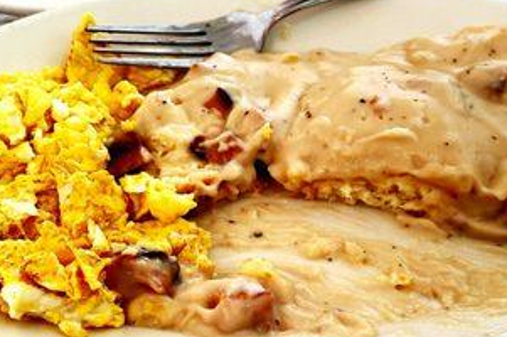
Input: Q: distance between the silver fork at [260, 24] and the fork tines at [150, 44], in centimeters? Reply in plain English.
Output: Taking depth into account, the silver fork at [260, 24] and the fork tines at [150, 44] are 4.7 centimeters apart.
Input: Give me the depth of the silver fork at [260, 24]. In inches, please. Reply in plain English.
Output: The camera sees the silver fork at [260, 24] at a depth of 19.6 inches.
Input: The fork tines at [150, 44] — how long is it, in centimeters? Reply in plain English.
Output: A ruler laid along the fork tines at [150, 44] would read about 5.0 centimeters.
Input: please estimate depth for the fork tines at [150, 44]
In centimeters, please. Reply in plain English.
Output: The z-distance from the camera to the fork tines at [150, 44] is 48.8 centimeters.
